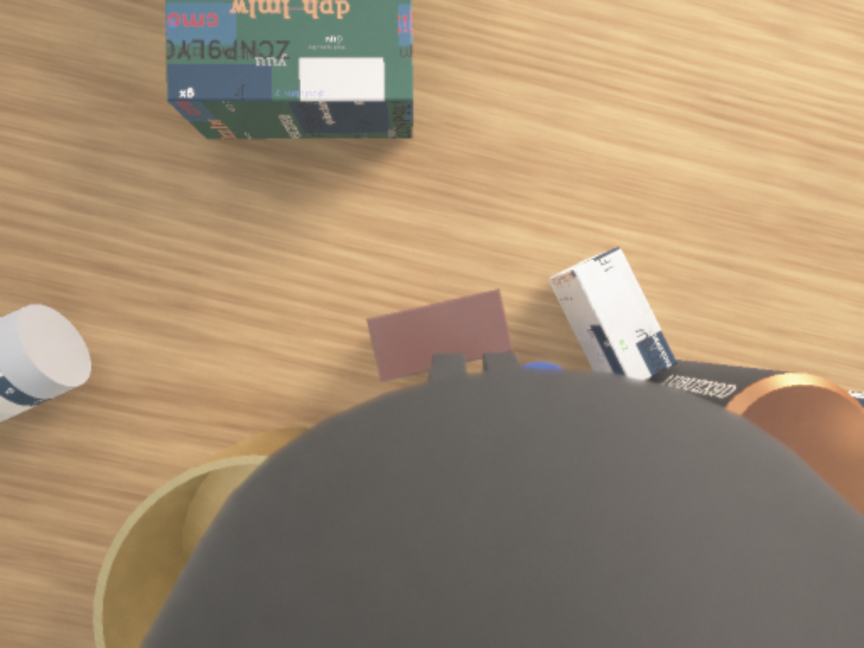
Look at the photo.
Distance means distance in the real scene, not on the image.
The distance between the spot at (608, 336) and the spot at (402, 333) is 131 millimetres.
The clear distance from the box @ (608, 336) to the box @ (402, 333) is 55 millimetres.
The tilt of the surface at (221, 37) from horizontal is 0°.
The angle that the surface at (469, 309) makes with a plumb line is 90°.
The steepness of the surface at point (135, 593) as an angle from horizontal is 88°.
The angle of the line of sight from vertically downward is 3°.
